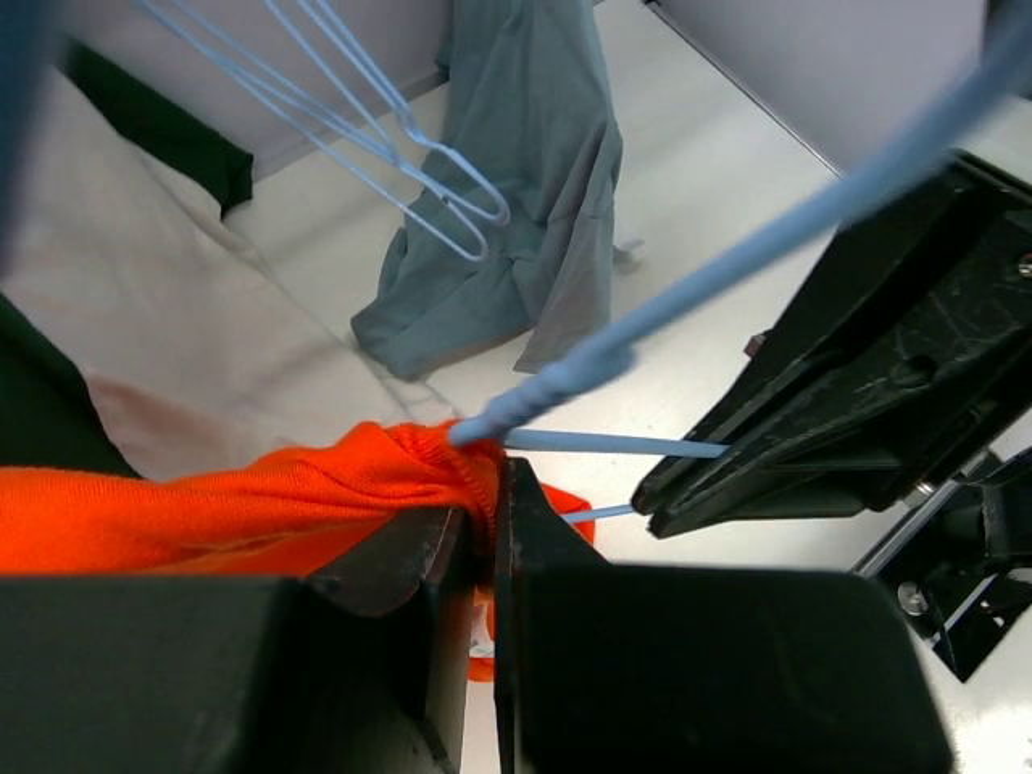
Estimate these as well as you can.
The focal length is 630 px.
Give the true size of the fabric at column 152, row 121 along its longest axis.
218mm
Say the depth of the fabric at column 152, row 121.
556mm
